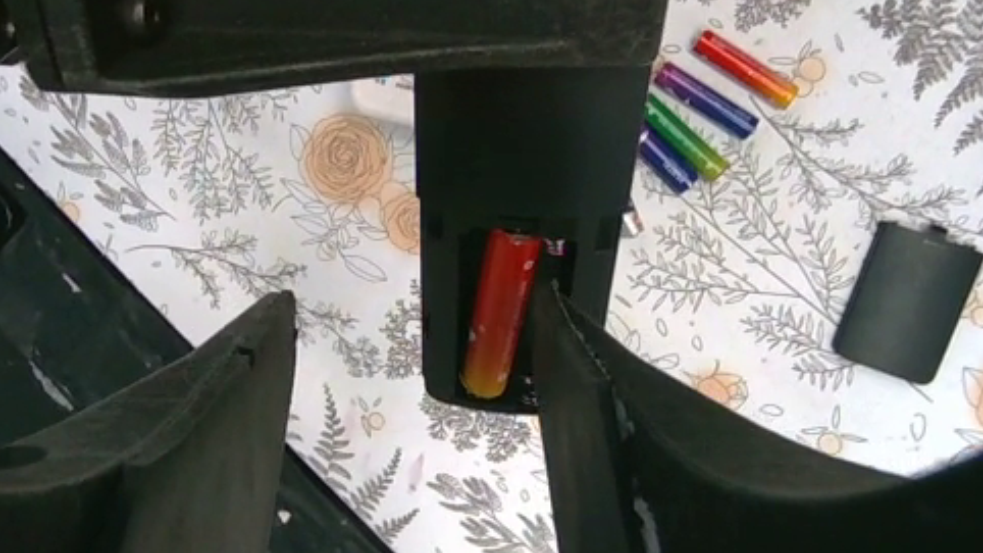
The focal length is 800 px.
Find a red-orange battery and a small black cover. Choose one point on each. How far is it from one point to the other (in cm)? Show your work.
Red-orange battery: pixel (512, 256), depth ≈ 14.8 cm
Small black cover: pixel (916, 276), depth ≈ 30.5 cm
Difference in the image plane ≈ 17.4 cm
Depth difference = 30.5 - 14.8 = 15.7 cm
Straight-line distance = √(difference in the image plane² + depth difference²) = √(17.4² + 15.7²) = 23.4 cm
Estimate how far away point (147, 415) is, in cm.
8.8
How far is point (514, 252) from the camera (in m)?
0.147
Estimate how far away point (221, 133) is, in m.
0.361
